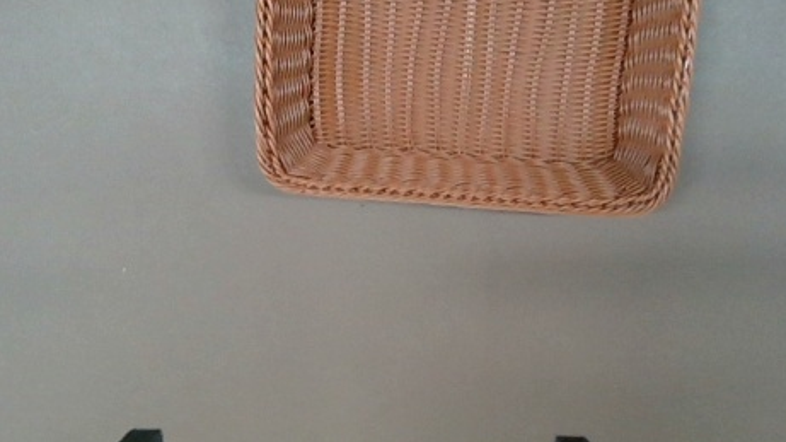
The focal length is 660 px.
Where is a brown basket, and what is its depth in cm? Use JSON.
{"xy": [473, 45], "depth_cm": 57.5}
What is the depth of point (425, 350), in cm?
63.8
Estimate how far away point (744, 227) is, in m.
0.61
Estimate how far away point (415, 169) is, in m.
0.58
